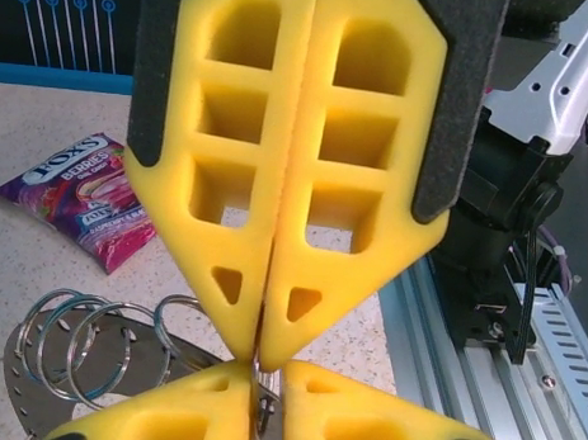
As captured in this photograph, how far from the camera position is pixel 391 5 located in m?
0.068

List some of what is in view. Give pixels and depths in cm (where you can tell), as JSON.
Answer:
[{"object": "purple packet", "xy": [90, 200], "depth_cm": 43.2}, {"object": "keyring", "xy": [90, 335]}]

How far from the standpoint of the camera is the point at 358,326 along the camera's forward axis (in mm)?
413

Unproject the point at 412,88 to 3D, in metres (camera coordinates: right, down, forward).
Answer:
(0.016, -0.019, 0.070)

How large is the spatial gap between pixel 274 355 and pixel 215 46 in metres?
0.049

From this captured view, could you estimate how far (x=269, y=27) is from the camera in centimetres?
7.3

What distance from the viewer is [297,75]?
70 millimetres

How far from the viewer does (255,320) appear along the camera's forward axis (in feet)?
0.255

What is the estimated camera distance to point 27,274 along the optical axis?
0.399 m

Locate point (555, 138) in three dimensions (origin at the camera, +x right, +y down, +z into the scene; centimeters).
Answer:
(18.4, -5.8, 35.8)

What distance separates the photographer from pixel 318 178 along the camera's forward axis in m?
0.073

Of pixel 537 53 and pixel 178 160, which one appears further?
pixel 537 53

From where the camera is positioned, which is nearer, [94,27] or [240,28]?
[240,28]

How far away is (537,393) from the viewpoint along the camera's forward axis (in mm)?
393

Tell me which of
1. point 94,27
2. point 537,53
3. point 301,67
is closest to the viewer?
point 301,67

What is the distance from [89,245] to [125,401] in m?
0.370

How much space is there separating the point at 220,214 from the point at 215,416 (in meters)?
0.036
